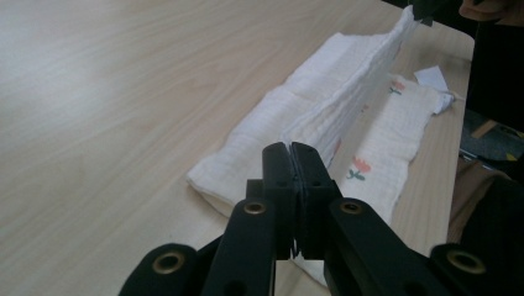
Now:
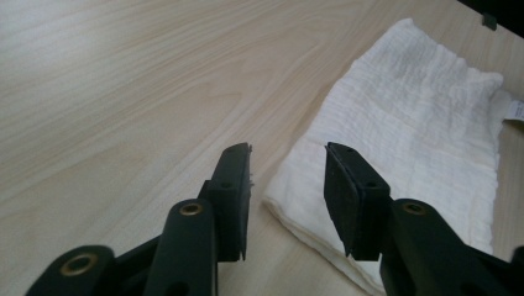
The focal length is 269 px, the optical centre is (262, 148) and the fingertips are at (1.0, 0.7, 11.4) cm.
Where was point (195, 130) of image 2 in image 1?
[184, 108]
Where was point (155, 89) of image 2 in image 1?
[154, 85]
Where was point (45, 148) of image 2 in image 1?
[84, 123]
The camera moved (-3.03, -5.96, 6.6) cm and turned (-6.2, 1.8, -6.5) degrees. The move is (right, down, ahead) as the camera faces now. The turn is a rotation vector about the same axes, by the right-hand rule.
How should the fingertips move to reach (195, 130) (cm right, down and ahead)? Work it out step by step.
Same point in image 1: (184, 108)
Lens distortion: small
With the camera's turn undone = (184, 108) rotated by (6.2, -1.8, 6.5) degrees = (180, 68)
Disparity in y = 68 - 130 = -62 px
Pixels from centre = 68 - 148 = -80 px
Depth = (focal length * move down - pixels from centre * move ahead) / disparity = (269 * (-5.96) - (-80) * 6.6) / (-62) = (-1603.24 - (-528)) / (-62) = -1075.24 / (-62) = 17.3 cm
Right of the camera = (x - centre x) * depth / focal length = (195 - 262) * 17.3 / 269 = -4.3 cm
Down from the camera = (y - centre y) * depth / focal length = (130 - 148) * 17.3 / 269 = -1.2 cm
Offset = (right, down, depth) - fingertips = (-4.3, -1.2, 17.3) - (1.0, 0.7, 11.4) = (-5.3, -1.9, 5.9) cm
Would the fingertips close on that exact spot? no
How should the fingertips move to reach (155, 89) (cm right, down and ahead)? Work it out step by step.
Same point in image 1: (154, 85)
Lens distortion: small
With the camera's turn undone = (154, 85) rotated by (6.2, -1.8, 6.5) degrees = (150, 39)
Disparity in y = 39 - 89 = -50 px
Pixels from centre = 39 - 148 = -109 px
Depth = (focal length * move down - pixels from centre * move ahead) / disparity = (269 * (-5.96) - (-109) * 6.6) / (-50) = (-1603.24 - (-719.4)) / (-50) = -883.84 / (-50) = 17.7 cm
Right of the camera = (x - centre x) * depth / focal length = (155 - 262) * 17.7 / 269 = -7.0 cm
Down from the camera = (y - centre y) * depth / focal length = (89 - 148) * 17.7 / 269 = -3.9 cm
Offset = (right, down, depth) - fingertips = (-7.0, -3.9, 17.7) - (1.0, 0.7, 11.4) = (-8.0, -4.6, 6.3) cm
Would the fingertips close on that exact spot? no
